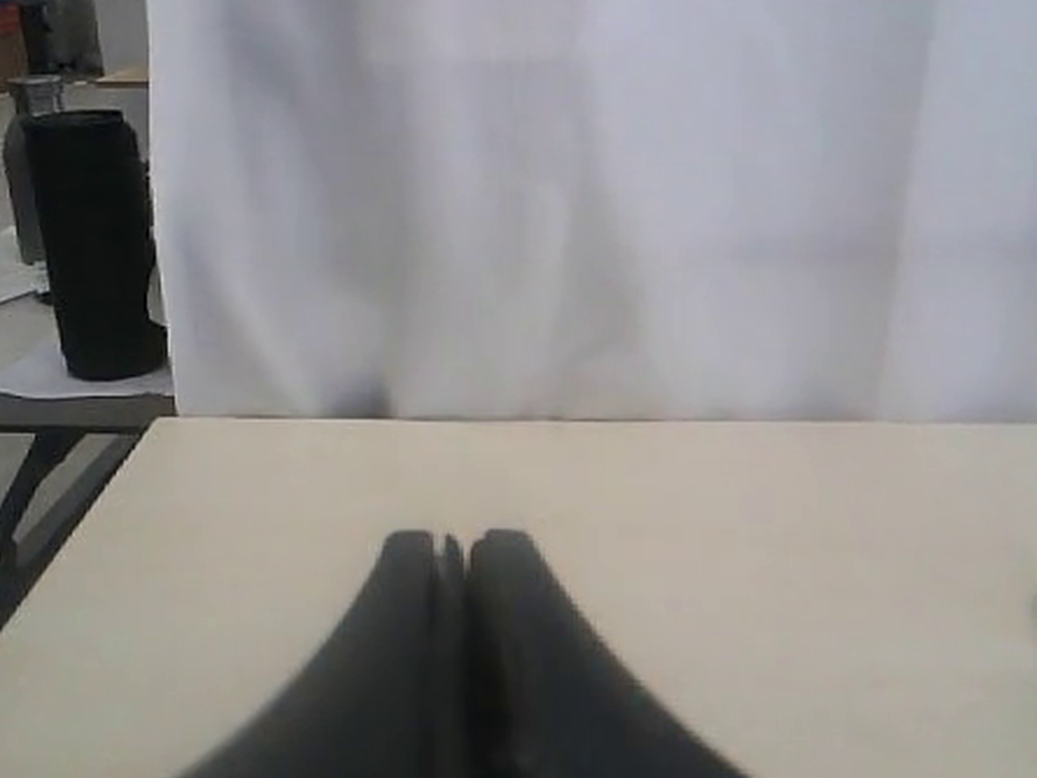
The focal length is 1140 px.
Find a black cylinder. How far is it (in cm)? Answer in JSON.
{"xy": [82, 150], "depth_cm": 72.9}
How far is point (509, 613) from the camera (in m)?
0.10
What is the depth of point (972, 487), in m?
0.60
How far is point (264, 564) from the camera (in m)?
0.55
